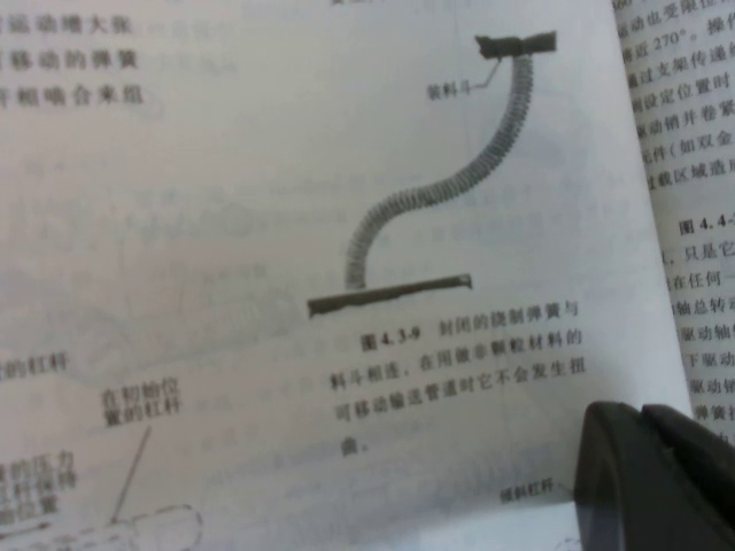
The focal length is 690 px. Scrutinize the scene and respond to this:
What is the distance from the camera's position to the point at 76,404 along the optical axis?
97 mm

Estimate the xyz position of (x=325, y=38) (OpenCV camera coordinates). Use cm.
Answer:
(-0.6, -4.0, 11.4)

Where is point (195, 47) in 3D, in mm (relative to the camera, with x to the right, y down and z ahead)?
(-26, -37, 108)

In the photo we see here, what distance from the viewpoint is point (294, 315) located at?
108mm

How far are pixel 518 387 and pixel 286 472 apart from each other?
0.042m

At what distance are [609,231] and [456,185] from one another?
3.2cm

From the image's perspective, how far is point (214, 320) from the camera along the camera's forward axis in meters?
0.102

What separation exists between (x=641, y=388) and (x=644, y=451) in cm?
3.6

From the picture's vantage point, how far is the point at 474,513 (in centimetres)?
11.4

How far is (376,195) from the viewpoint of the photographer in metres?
0.114

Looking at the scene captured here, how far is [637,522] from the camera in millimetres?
77

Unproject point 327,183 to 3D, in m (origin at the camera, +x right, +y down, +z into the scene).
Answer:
(-0.006, -0.017, 0.112)

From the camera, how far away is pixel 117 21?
10.5 cm

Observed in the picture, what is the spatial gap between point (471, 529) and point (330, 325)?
0.133 ft

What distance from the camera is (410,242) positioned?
0.115 metres

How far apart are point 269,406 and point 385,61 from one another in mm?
60

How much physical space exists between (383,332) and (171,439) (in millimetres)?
36

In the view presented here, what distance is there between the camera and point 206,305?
0.104m
